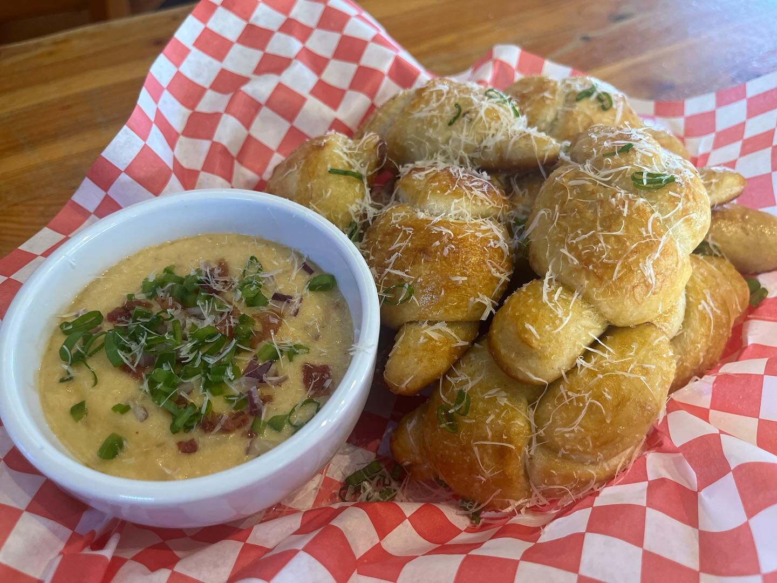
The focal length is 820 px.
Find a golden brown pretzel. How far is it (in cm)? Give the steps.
Pixel: (540, 431)
Opposite edges: (400, 462), (670, 380)
Size in the image = sqrt((670 - 400)^2 + (462 - 380)^2) = 282 px
Actual size: about 8.0 cm
Distance = focal length * actual size / size in the image = 820 * 8.0 / 282 = 23.3 cm
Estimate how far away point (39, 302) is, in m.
0.235
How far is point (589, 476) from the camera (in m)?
0.234
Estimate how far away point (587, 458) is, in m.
0.232
